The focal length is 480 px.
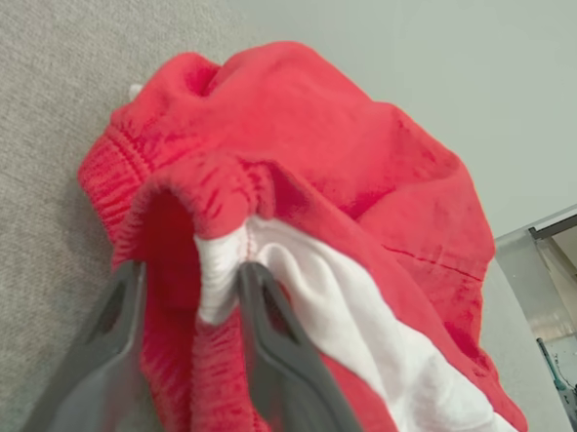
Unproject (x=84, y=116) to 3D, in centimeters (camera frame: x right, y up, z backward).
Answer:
(-6.5, 3.3, -14.8)

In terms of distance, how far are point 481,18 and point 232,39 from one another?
1.946 feet

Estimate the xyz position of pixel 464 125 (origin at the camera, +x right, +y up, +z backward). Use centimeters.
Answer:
(29.9, 15.7, -93.6)

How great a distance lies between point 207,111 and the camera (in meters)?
0.136

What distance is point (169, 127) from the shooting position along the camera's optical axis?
0.127 meters

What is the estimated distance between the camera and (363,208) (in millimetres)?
195

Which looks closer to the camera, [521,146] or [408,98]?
[408,98]

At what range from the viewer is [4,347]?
0.312ft

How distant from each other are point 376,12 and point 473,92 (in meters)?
0.246

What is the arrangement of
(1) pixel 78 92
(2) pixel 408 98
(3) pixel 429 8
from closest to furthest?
(1) pixel 78 92, (3) pixel 429 8, (2) pixel 408 98

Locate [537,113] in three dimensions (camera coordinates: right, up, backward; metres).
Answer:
(0.419, 0.174, -0.942)

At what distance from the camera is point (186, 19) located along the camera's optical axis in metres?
0.245

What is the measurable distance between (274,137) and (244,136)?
0.045 feet

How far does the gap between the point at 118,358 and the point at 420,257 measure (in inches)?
6.00

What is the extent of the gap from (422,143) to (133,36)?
132 millimetres

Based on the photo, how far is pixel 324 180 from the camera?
6.85 inches

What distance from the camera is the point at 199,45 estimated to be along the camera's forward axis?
0.239 meters

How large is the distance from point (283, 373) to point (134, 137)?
77 mm

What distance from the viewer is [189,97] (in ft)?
0.439

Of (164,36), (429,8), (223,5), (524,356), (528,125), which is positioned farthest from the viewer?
(528,125)

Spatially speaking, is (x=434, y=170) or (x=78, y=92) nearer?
(x=78, y=92)

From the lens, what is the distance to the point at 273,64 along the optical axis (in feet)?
0.552

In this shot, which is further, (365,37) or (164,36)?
(365,37)
